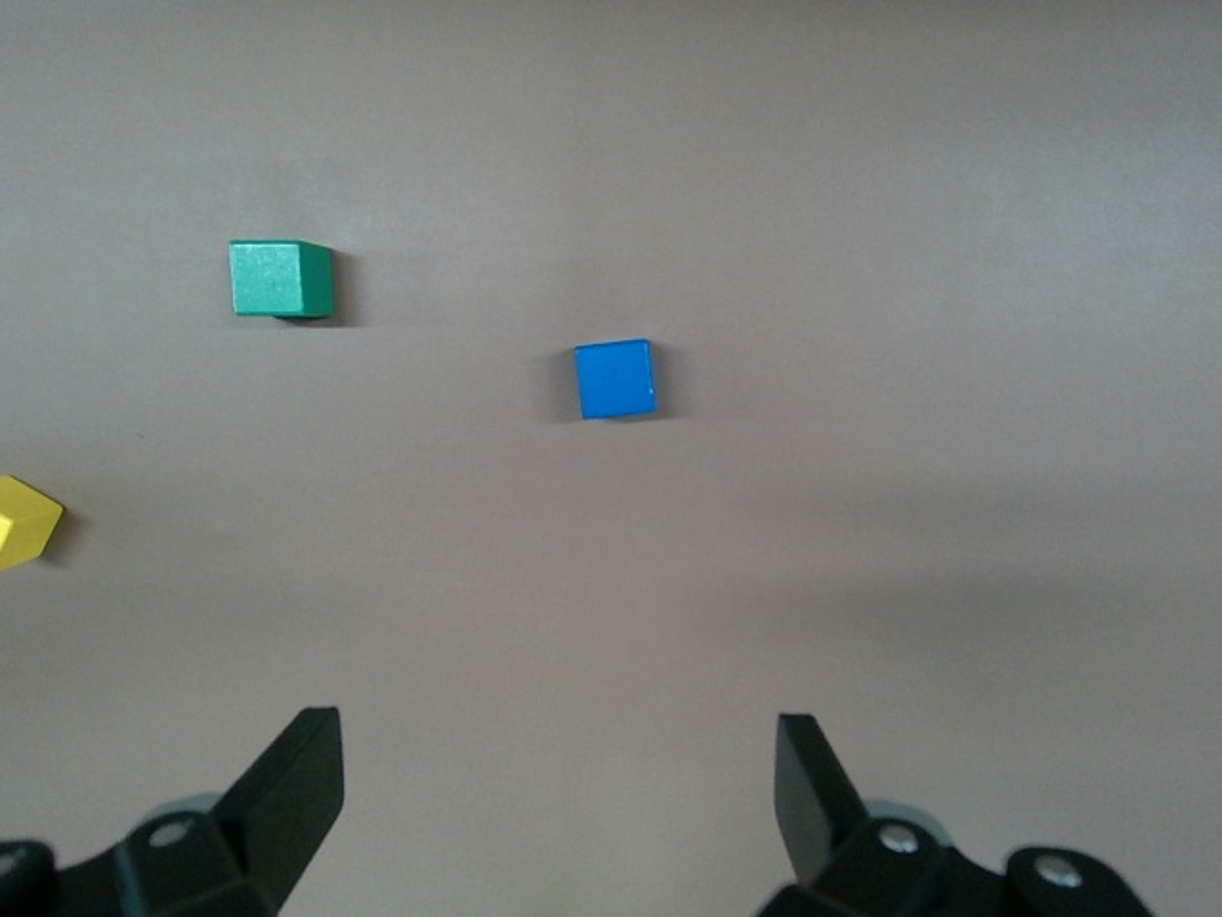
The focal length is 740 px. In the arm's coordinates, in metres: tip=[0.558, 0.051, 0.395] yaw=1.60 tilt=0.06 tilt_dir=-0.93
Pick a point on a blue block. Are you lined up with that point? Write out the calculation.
Blue block: at (617, 367)
Where the gripper would land: (620, 462)
Gap right in the image ≈ 0.000 m
Gap up in the image ≈ 0.072 m
Image right, in the arm's axes = (cos(yaw), sin(yaw)) = (cos(1.60), sin(1.60)) = (-0.029, 1.000)
Image up, in the arm's axes = (-sin(yaw), cos(yaw)) = (-1.000, -0.029)
Move = gap right * image right + gap up * image up = 0.000 * (-0.029, 1.000) + 0.072 * (-1.000, -0.029) = (-0.072, -0.002) m
Goal = tip + move = (0.558, 0.051) + (-0.072, -0.002) = (0.486, 0.049) m
Length of the move = sqrt((-0.072)^2 + (-0.002)^2) = 0.072 m
Lined up (within 0.02 m)? 0.072 >= 0.02, so no
